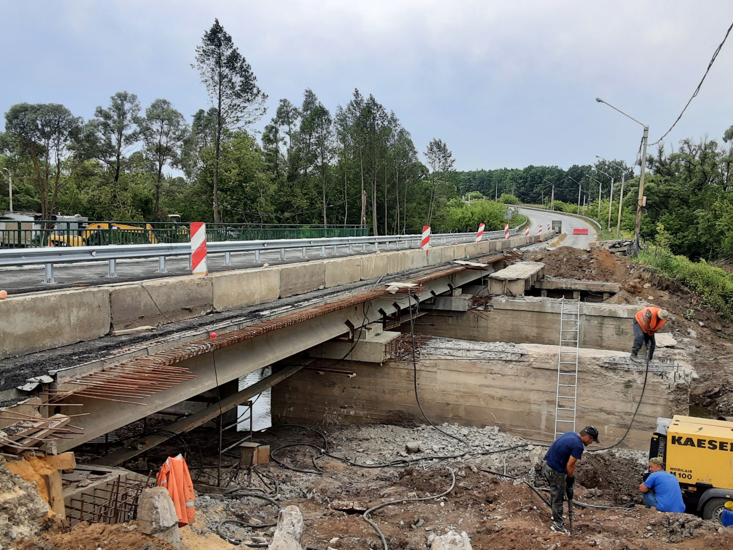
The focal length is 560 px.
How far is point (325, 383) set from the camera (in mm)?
15717

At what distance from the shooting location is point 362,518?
8.03m

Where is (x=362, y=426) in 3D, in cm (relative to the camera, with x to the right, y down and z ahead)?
(-12, 413, 1528)

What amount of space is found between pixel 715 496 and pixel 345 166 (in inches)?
2131

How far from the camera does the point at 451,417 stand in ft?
49.3

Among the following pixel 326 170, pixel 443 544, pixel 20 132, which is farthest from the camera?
pixel 326 170

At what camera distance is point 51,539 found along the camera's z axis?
4.27 metres

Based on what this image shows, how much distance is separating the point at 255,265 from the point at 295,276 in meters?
1.40

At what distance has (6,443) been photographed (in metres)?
4.52

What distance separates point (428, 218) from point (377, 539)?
222 ft

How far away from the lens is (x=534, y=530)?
291 inches

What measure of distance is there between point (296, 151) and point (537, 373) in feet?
159

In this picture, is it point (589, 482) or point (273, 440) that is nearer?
point (589, 482)

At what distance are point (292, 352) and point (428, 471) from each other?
3594 millimetres

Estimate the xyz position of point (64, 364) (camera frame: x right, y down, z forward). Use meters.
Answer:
(-3.29, 0.98, 6.07)

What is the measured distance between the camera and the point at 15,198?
180ft

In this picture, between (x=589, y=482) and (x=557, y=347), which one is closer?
(x=589, y=482)

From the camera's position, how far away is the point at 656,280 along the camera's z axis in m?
26.3

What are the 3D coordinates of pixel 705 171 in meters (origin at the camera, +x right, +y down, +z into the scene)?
(35.46, -10.84, 58.78)

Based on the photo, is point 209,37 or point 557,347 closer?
point 557,347

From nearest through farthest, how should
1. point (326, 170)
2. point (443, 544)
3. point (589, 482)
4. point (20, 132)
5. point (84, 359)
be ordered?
point (443, 544), point (84, 359), point (589, 482), point (20, 132), point (326, 170)

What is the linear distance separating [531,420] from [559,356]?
5.94 ft

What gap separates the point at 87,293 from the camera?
7242 mm
